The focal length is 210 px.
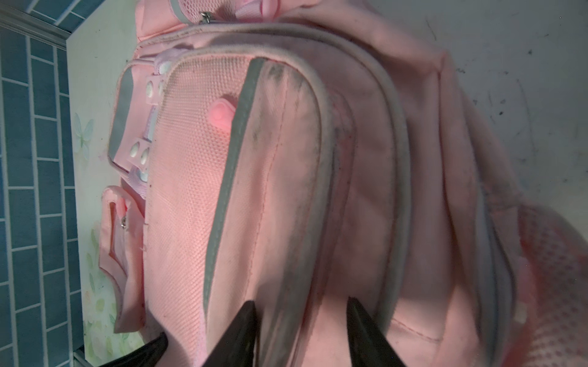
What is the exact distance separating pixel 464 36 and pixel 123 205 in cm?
33.1

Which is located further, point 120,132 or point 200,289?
point 120,132

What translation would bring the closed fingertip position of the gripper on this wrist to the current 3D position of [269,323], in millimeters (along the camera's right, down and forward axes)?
(-11, 0, -10)

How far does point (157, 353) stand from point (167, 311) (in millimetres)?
35

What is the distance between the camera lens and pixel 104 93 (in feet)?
1.314

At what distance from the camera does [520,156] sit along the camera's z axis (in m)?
0.134

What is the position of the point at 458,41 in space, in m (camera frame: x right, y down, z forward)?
(0.113, -0.100, 0.146)

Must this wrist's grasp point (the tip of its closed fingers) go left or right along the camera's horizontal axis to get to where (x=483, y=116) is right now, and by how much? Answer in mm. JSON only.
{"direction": "right", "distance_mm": 126}

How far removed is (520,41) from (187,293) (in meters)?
0.262

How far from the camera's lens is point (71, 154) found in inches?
20.97

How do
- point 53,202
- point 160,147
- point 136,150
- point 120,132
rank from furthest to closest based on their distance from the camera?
point 53,202 → point 120,132 → point 136,150 → point 160,147

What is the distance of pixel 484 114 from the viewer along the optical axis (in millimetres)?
141

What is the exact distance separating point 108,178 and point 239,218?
46.4 centimetres

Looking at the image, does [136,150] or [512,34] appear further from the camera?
[136,150]

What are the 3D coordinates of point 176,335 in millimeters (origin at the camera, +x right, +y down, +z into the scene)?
(-89, 96, 148)

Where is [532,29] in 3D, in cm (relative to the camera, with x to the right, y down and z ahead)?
(14.6, -9.6, 13.0)

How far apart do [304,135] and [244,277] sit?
0.225 ft

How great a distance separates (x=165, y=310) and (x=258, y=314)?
4.37 inches

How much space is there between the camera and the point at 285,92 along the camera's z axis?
90 mm

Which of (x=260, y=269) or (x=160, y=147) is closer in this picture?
(x=260, y=269)

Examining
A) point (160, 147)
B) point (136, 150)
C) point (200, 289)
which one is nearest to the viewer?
point (200, 289)

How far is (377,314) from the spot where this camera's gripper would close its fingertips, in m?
0.038

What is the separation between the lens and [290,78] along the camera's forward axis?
3.49 inches

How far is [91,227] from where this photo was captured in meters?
0.452

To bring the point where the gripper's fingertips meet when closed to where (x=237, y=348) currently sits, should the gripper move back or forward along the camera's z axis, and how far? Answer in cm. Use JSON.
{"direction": "back", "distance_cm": 2.8}

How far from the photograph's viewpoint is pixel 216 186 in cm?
11.2

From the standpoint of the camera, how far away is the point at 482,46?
140 millimetres
